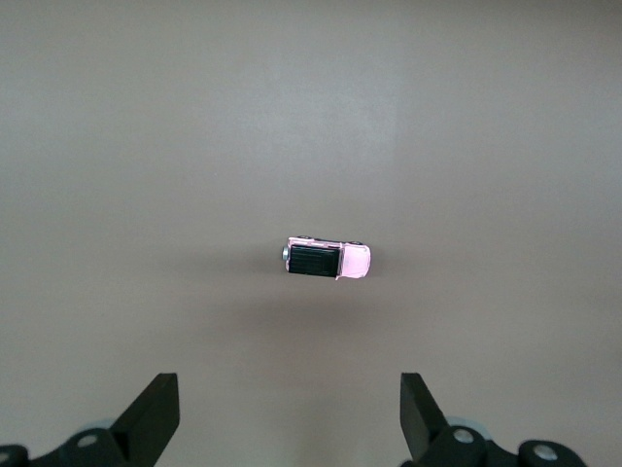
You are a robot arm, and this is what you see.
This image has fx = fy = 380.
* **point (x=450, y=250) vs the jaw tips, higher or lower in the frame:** higher
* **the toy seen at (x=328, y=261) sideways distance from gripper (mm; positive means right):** 30
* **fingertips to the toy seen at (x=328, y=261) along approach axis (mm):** 378
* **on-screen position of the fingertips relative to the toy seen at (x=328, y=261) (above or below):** below
